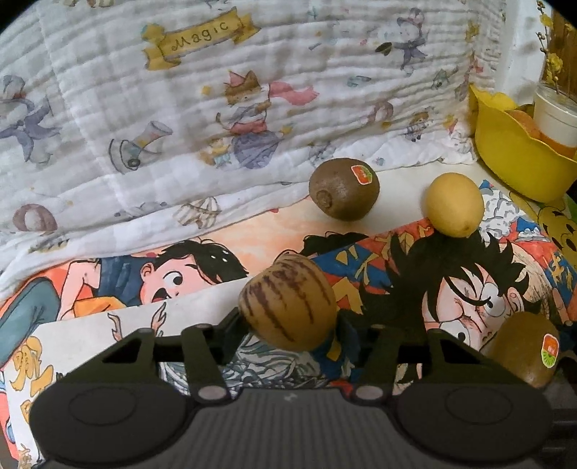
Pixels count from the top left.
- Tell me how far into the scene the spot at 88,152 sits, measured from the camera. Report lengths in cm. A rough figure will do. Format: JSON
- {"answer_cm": 13}
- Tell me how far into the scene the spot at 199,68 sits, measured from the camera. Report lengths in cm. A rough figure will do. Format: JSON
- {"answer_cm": 14}
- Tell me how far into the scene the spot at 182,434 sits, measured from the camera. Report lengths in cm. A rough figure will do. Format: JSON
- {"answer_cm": 4}
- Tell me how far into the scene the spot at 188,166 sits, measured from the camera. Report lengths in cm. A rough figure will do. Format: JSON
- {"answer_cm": 18}
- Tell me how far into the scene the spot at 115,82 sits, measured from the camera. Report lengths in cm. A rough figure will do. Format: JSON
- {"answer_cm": 11}
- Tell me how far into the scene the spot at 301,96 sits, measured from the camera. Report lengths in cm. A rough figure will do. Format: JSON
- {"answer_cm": 18}
